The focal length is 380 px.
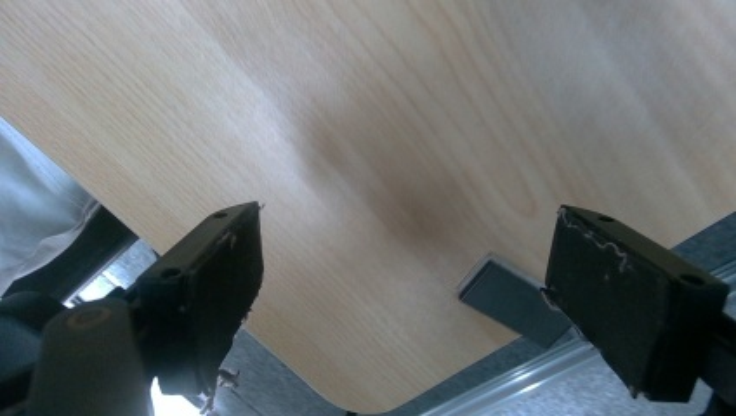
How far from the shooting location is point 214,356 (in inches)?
2.91

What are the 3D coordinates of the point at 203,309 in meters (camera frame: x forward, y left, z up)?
(0.069, 0.030, -0.019)

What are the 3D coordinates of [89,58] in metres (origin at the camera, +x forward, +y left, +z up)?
(0.126, 0.093, 0.051)

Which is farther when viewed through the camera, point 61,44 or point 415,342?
point 415,342

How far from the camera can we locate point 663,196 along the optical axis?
13.6 centimetres

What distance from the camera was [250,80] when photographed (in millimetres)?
127

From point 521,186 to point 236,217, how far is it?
0.10 m

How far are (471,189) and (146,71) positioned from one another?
4.75 inches

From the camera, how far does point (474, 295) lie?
0.16 metres

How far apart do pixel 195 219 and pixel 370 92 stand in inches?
3.31

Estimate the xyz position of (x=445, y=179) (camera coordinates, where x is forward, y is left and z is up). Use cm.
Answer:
(13.8, -2.9, 1.1)

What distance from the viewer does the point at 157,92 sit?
13.0 cm

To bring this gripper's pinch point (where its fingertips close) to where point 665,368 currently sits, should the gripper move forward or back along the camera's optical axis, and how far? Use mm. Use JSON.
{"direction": "back", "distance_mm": 48}

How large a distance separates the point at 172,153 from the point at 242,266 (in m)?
0.07

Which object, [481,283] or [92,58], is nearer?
[92,58]

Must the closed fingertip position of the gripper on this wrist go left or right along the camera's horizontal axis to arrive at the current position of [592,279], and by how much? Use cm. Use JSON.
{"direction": "right", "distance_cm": 4.0}

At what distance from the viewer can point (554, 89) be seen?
0.12 m

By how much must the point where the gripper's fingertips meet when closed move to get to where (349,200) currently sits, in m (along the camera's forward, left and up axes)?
(0.031, 0.015, 0.012)

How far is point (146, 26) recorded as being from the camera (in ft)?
0.40

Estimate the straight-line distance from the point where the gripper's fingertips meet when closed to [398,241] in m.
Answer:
0.04

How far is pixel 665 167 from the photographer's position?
13.2 cm

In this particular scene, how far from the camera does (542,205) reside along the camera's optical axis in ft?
0.46

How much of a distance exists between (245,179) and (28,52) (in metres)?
0.08

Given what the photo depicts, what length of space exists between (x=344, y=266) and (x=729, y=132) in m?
0.14
